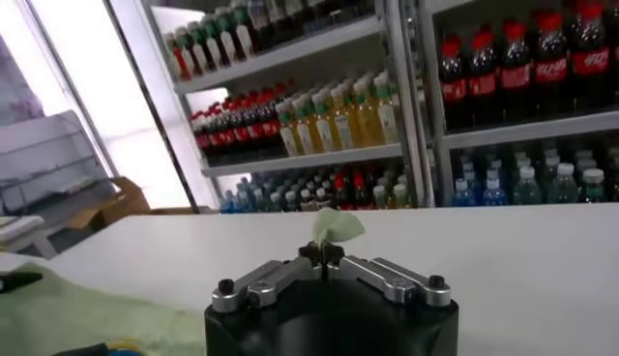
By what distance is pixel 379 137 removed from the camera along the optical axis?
0.983 m

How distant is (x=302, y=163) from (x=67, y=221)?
252.8cm

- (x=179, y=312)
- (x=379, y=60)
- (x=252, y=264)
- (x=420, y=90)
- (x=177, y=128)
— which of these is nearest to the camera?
(x=179, y=312)

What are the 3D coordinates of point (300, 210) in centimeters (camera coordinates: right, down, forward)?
(-5.0, 12.1, 124.1)

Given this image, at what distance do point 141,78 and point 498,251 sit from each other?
1307mm

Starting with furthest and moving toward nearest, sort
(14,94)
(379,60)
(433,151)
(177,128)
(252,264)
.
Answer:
(14,94) → (177,128) → (379,60) → (433,151) → (252,264)

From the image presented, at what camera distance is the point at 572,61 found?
0.713 metres

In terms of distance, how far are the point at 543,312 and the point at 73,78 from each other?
3257mm

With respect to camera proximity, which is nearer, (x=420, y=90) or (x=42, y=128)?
(x=420, y=90)

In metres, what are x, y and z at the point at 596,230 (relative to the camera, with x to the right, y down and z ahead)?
(0.284, 0.051, 0.315)

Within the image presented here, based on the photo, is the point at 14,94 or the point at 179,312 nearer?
the point at 179,312

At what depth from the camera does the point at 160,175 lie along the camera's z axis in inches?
102.47

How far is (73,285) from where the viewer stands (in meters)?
0.400

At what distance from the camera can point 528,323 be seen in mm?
247

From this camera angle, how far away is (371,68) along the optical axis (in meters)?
1.201

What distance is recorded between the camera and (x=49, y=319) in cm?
35.4

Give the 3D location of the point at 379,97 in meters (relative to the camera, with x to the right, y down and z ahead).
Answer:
(0.197, -0.243, 0.937)

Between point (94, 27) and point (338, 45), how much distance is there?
2003mm

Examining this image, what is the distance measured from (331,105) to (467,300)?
0.835m

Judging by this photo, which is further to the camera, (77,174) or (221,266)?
(77,174)

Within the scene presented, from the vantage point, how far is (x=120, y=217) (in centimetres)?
250.9

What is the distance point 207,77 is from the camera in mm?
1176

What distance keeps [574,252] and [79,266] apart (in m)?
0.768
